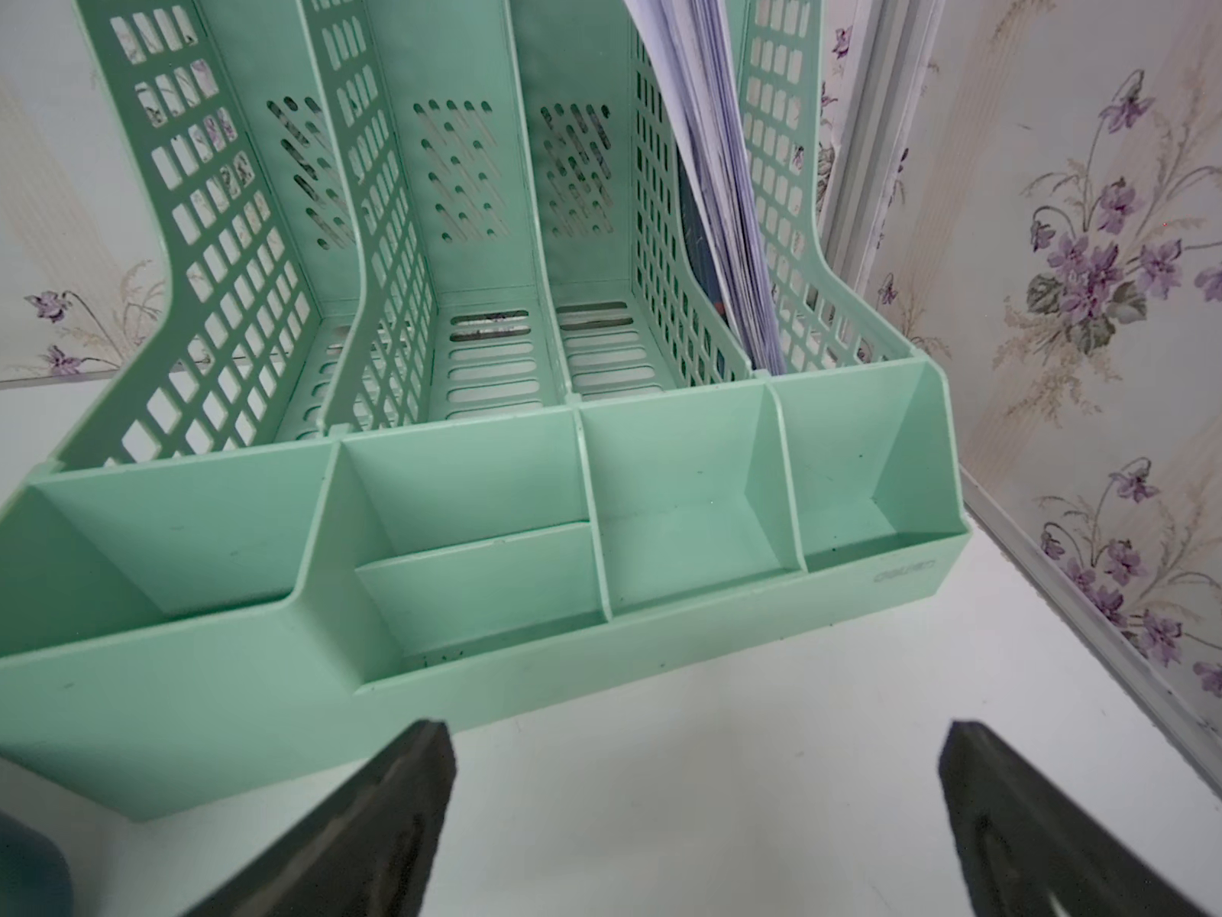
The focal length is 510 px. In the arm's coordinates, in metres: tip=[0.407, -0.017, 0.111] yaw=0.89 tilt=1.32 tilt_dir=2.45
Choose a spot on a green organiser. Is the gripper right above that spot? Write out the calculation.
Green organiser: at (267, 690)
Where the gripper would land: (666, 896)
Offset right in the picture ≈ -0.118 m
Offset up in the picture ≈ 0.029 m
Picture right, in the arm's axes = (cos(yaw), sin(yaw)) = (cos(0.89), sin(0.89)) = (0.629, 0.777)
Picture up, in the arm's axes = (-sin(yaw), cos(yaw)) = (-0.777, 0.629)
Move = offset right × picture right + offset up × picture up = -0.118 × (0.629, 0.777) + 0.029 × (-0.777, 0.629) = (-0.097, -0.073) m
Target = tip + move = (0.407, -0.017) + (-0.097, -0.073) = (0.310, -0.090) m
Distance to move = √((-0.097)² + (-0.073)²) = 0.121 m
Lined up (within 0.02 m)? 0.121 ≥ 0.02, so no
